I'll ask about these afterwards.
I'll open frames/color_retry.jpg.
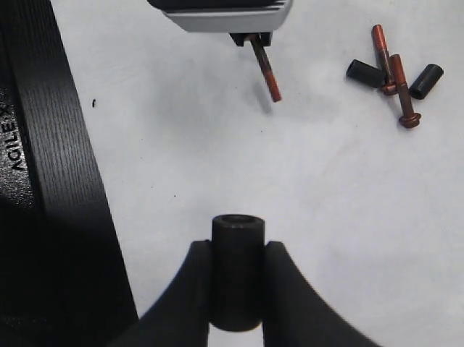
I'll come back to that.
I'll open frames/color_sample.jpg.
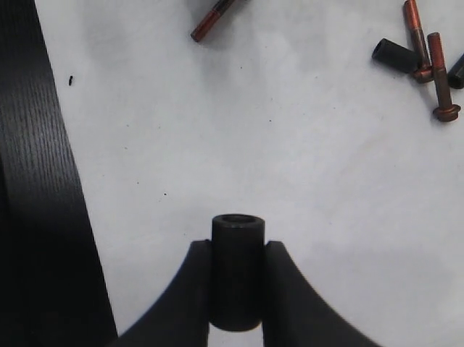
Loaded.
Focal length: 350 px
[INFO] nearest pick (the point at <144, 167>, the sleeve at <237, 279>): The sleeve at <237, 279>.
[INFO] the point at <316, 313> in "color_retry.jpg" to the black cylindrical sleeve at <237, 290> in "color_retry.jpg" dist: 3.3 cm.
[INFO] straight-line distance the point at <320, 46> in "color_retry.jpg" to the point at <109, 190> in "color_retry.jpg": 25.9 cm.
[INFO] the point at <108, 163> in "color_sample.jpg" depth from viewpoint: 29.1 cm.
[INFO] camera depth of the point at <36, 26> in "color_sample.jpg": 29.5 cm.
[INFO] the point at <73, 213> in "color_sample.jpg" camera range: 28.5 cm.
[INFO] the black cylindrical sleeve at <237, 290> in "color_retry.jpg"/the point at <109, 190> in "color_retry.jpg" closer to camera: The black cylindrical sleeve at <237, 290> in "color_retry.jpg".
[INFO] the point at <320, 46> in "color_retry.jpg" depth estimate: 37.0 cm.
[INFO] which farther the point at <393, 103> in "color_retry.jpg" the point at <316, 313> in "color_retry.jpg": The point at <393, 103> in "color_retry.jpg".
